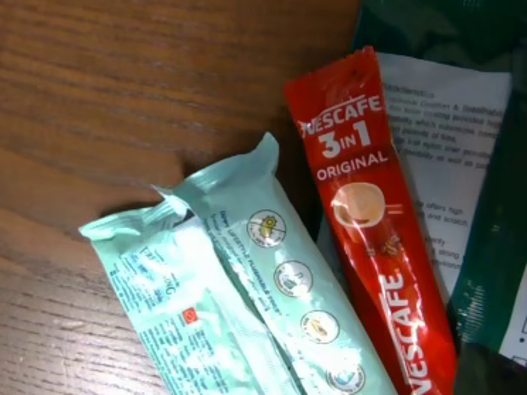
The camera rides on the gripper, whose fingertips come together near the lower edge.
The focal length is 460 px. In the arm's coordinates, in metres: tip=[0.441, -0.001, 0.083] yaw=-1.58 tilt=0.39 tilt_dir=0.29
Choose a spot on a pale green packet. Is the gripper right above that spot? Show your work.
Pale green packet: pixel (204, 334)
Going straight down, the gripper lands at: (237, 311)
Offset right in the image ≈ -0.013 m
Offset up in the image ≈ -0.010 m
Image right, in the arm's axes = (cos(yaw), sin(yaw)) = (cos(-1.58), sin(-1.58)) = (-0.009, -1.000)
Image up, in the arm's axes = (-sin(yaw), cos(yaw)) = (1.000, -0.009)
Move = offset right × image right + offset up × image up = -0.013 × (-0.009, -1.000) + (-0.010) × (1.000, -0.009) = (-0.010, 0.013) m
New position = tip + move = (0.441, -0.001) + (-0.010, 0.013) = (0.431, 0.012) m
Length of the move = √((-0.010)² + 0.013²) = 0.016 m
Lined up (within 0.02 m)? 0.016 < 0.02, so yes
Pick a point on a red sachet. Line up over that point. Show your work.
Red sachet: pixel (336, 102)
Going straight down, the gripper lands at: (237, 311)
Offset right in the image ≈ 0.032 m
Offset up in the image ≈ 0.073 m
Image right, in the arm's axes = (cos(yaw), sin(yaw)) = (cos(-1.58), sin(-1.58)) = (-0.009, -1.000)
Image up, in the arm's axes = (-sin(yaw), cos(yaw)) = (1.000, -0.009)
Move = offset right × image right + offset up × image up = 0.032 × (-0.009, -1.000) + 0.073 × (1.000, -0.009) = (0.073, -0.033) m
New position = tip + move = (0.441, -0.001) + (0.073, -0.033) = (0.514, -0.034) m
Length of the move = √(0.073² + (-0.033)²) = 0.080 m
Lined up before the move (within 0.02 m)? 0.080 ≥ 0.02, so no
